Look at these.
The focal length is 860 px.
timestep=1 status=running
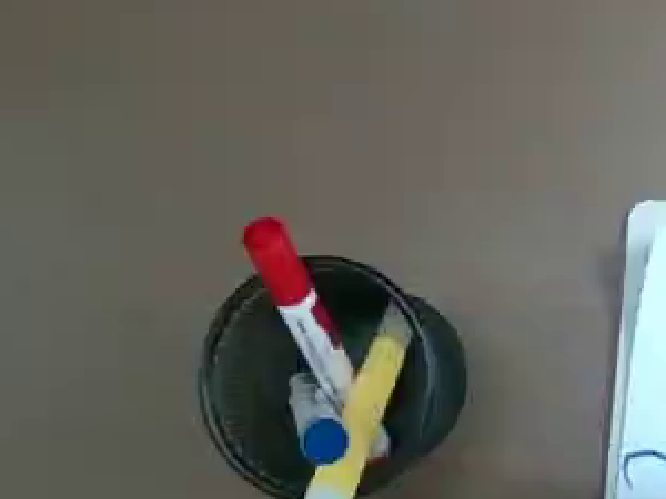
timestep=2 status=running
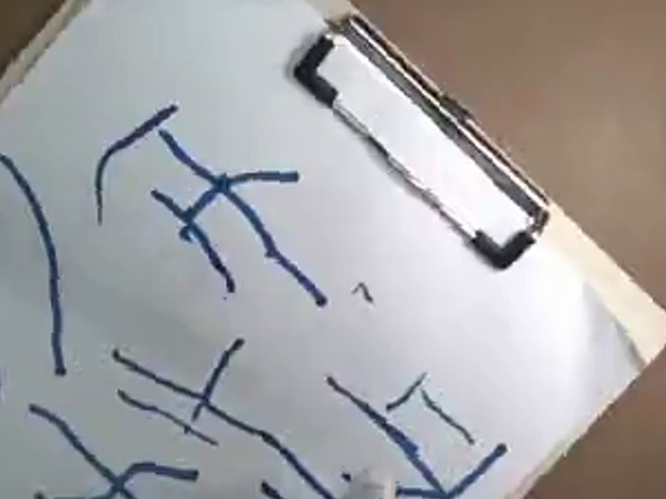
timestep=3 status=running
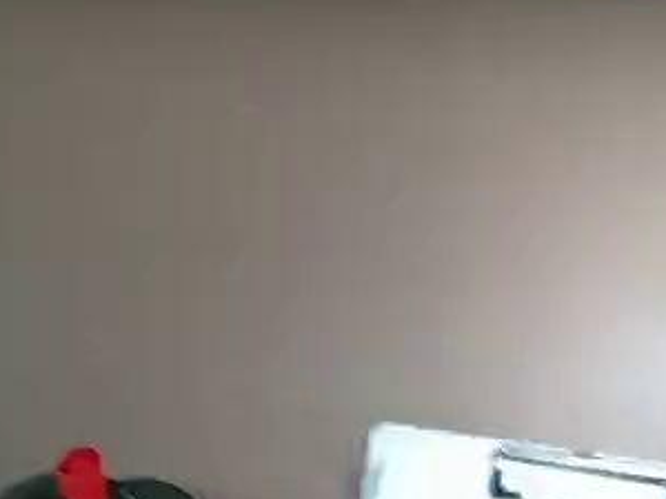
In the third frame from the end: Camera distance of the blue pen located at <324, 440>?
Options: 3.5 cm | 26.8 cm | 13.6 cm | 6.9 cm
26.8 cm
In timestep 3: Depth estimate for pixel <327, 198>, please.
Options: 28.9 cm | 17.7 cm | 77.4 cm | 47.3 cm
47.3 cm
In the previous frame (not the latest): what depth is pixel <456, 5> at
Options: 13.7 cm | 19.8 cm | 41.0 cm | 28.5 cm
28.5 cm
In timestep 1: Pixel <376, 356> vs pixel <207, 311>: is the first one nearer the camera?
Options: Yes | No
Yes
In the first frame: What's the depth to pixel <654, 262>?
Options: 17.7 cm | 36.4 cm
36.4 cm
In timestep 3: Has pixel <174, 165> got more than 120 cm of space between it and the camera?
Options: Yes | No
No
